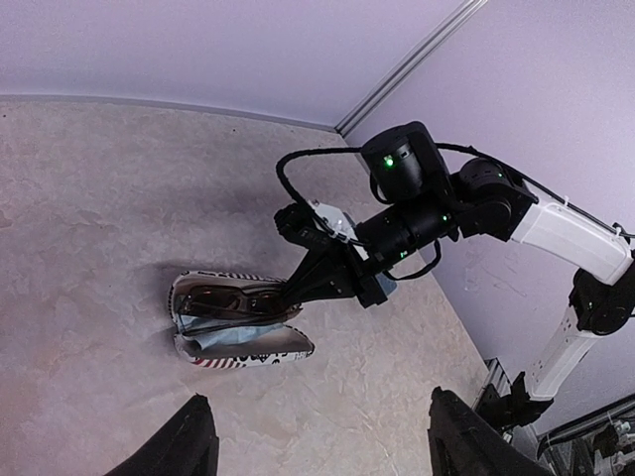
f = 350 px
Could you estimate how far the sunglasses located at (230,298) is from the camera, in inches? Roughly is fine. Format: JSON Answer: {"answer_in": 14}
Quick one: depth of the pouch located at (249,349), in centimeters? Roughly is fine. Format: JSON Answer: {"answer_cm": 33}
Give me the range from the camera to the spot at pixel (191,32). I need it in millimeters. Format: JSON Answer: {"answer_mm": 445}
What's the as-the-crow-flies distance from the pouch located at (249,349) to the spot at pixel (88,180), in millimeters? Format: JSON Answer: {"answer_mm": 269}
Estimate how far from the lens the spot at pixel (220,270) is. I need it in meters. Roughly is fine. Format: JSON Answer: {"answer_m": 0.41}
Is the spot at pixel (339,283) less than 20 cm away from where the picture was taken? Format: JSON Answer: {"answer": false}
